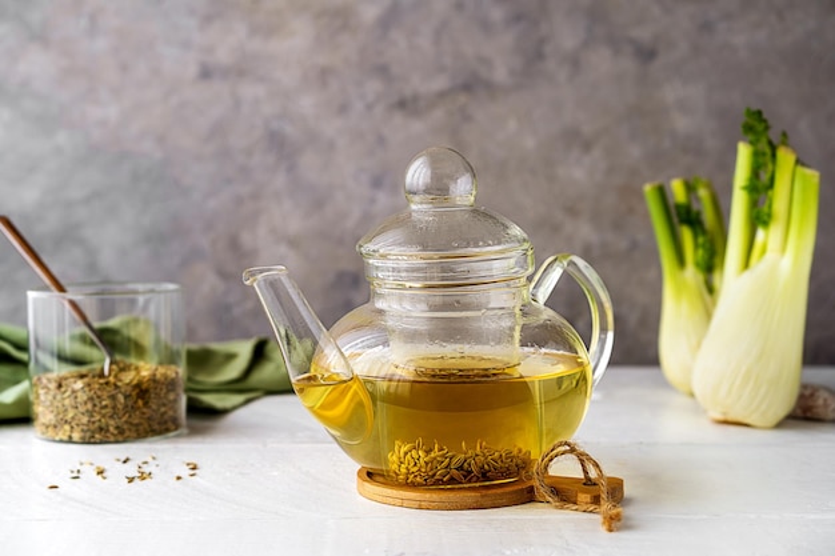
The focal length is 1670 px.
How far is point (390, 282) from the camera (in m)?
0.80
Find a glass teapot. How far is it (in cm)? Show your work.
Position in the image: (444, 340)
Endpoints: (268, 314), (604, 367)
Size in pixels = √((604 - 268)² + (367 - 314)²) = 340 px
True size ≈ 16.2 cm
Depth = focal length · true size / size in pixels = 1670 · 16.2 / 340 = 79.6 cm
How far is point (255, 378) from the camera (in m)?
1.15
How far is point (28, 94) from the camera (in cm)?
127.0
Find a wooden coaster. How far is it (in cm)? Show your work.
Position in the image: (479, 494)
Endpoints: (359, 491), (620, 491)
Size in pixels = 620 - 359 = 261 px
True size ≈ 12.5 cm
Depth = focal length · true size / size in pixels = 1670 · 12.5 / 261 = 80.0 cm
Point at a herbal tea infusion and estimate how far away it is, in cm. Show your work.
Position in the image: (451, 415)
Endpoints: (320, 420), (584, 410)
Size in pixels = √((584 - 320)² + (420 - 410)²) = 264 px
True size ≈ 12.5 cm
Depth = focal length · true size / size in pixels = 1670 · 12.5 / 264 = 79.1 cm
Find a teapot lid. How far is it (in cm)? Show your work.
Position in the image: (444, 231)
Endpoints: (368, 232), (531, 246)
Size in pixels = √((531 - 368)² + (246 - 232)²) = 164 px
True size ≈ 7.8 cm
Depth = focal length · true size / size in pixels = 1670 · 7.8 / 164 = 79.4 cm
